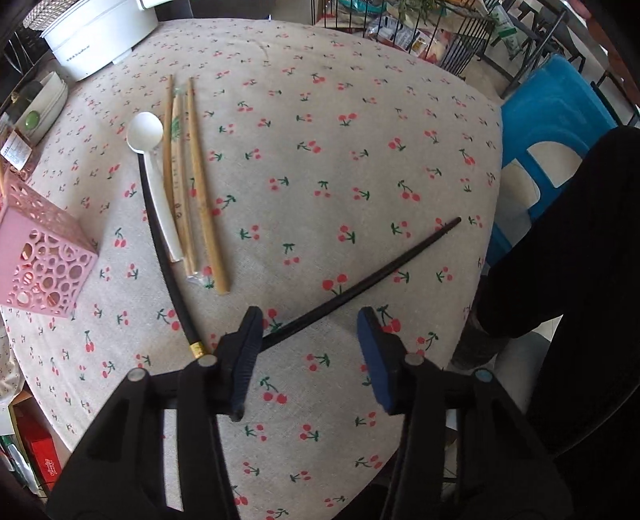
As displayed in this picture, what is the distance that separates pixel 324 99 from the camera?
0.593 feet

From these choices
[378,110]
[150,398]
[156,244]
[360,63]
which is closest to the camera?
[150,398]

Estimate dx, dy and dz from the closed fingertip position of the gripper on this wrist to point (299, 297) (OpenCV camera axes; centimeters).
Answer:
(-0.5, -1.0, 0.4)

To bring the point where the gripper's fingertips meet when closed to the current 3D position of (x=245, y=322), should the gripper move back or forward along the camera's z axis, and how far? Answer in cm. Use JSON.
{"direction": "back", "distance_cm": 3.1}

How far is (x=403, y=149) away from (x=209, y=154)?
14.5 centimetres

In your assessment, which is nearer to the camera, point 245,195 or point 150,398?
point 150,398

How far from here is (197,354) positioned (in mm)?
120

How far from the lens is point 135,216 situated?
5.94 inches

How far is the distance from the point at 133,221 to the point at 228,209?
7.9 centimetres

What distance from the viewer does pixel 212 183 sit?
15.8 cm

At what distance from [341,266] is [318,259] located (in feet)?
0.05

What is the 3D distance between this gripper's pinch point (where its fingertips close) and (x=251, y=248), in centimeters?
5.2

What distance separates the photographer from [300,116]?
17.6 cm

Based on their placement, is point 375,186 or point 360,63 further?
point 360,63

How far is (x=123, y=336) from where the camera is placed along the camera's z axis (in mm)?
125

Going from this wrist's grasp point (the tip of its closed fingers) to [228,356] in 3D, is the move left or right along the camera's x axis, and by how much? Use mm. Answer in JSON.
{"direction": "left", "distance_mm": 29}

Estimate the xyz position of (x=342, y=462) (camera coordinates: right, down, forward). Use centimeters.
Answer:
(1.9, 12.2, 10.3)

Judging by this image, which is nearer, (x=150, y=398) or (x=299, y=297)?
(x=150, y=398)

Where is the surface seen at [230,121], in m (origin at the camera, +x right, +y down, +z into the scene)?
(-0.065, -0.108, 0.176)

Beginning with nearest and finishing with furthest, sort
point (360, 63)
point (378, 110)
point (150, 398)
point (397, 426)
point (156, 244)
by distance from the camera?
point (150, 398)
point (397, 426)
point (156, 244)
point (378, 110)
point (360, 63)

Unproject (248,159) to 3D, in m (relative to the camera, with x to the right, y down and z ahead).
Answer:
(-0.043, -0.066, 0.163)

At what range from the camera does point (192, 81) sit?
198mm

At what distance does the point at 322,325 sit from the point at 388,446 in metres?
0.09

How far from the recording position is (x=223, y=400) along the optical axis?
65mm

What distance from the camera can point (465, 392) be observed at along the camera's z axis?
6.1cm

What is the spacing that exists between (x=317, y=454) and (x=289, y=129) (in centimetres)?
22.1

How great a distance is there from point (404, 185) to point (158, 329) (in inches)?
7.31
